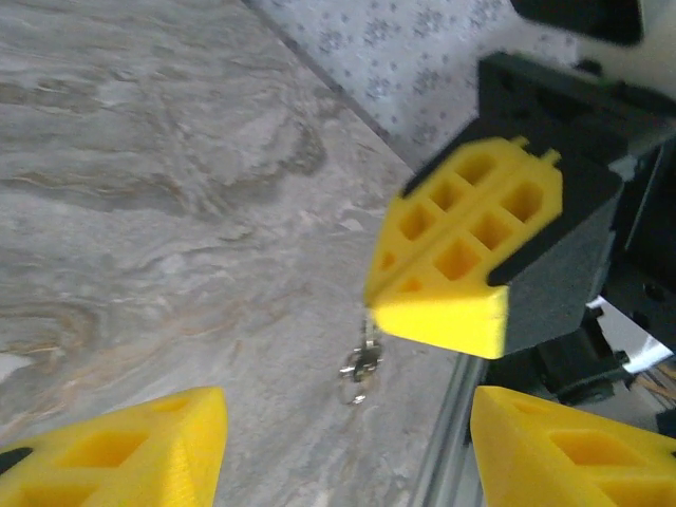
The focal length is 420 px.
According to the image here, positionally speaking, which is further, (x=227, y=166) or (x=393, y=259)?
(x=227, y=166)

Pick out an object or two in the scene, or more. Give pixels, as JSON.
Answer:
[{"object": "key", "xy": [359, 365]}]

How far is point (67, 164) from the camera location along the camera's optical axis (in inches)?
13.61

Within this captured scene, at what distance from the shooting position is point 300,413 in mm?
343

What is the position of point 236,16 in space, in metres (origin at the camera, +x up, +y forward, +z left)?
(0.374, 0.646, 0.168)

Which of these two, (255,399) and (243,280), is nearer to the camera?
(255,399)

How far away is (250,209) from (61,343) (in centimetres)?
21.5

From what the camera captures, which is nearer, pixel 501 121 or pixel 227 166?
pixel 501 121

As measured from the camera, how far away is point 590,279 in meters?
0.116

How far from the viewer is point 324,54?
0.738 metres

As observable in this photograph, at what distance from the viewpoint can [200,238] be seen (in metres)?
0.381

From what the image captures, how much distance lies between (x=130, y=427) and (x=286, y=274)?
34.5cm

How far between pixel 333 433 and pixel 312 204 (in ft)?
0.858

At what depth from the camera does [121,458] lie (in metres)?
0.073

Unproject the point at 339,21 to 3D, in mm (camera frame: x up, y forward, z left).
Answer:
(395, 700, 6)

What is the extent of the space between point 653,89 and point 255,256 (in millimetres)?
343

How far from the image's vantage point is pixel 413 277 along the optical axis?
0.117 meters

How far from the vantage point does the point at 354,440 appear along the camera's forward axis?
35.7 centimetres
